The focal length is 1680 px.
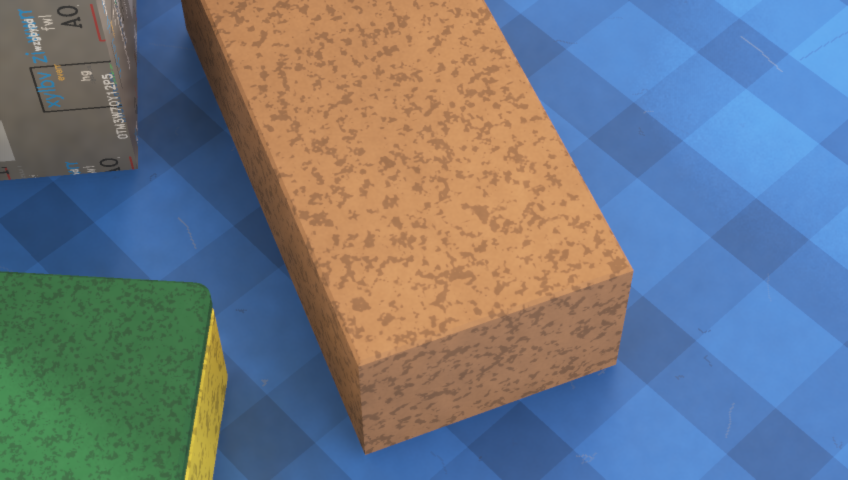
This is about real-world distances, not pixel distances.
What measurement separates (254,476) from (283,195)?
0.203ft

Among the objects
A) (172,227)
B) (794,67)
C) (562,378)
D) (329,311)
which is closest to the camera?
(329,311)

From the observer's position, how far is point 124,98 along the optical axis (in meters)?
0.396

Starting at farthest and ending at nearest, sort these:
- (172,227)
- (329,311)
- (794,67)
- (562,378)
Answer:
(794,67), (172,227), (562,378), (329,311)

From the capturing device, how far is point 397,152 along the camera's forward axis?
0.363 m

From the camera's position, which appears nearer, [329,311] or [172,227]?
[329,311]

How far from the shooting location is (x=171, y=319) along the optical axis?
344 mm

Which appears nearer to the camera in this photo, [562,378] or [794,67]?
[562,378]

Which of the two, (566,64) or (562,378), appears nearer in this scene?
(562,378)

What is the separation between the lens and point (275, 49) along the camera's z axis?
0.379m

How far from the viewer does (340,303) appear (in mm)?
342

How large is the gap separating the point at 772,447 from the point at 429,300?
0.285 feet

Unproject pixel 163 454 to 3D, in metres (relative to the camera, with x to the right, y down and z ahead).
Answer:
(-0.051, 0.042, 0.328)

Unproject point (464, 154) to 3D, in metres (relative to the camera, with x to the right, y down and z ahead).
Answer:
(0.009, -0.018, 0.362)

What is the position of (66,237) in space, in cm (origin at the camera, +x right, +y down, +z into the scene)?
(-8.5, -0.1, 40.1)

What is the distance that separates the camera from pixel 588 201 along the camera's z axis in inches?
14.00

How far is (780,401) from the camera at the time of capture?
0.376 m

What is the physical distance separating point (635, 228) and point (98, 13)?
5.32 inches

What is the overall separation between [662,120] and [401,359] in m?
0.116

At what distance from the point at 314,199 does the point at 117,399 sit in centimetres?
5.9

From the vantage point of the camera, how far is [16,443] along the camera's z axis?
1.080 ft

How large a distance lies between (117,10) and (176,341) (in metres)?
0.095

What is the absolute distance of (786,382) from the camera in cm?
37.9
